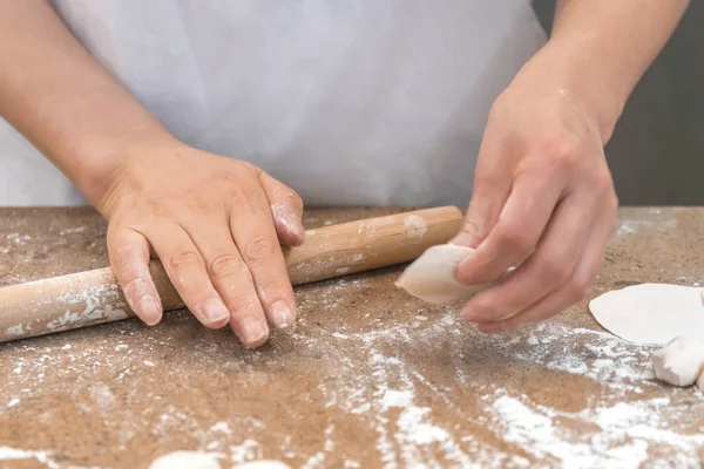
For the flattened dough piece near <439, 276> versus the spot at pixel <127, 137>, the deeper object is the spot at pixel <127, 137>.
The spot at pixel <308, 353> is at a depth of 741 mm.
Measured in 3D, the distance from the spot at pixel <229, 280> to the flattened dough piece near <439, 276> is 145 mm.
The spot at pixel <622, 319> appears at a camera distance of 778 mm.
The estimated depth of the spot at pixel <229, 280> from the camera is 751 mm.
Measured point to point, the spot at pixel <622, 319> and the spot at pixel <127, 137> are 391 mm apart.
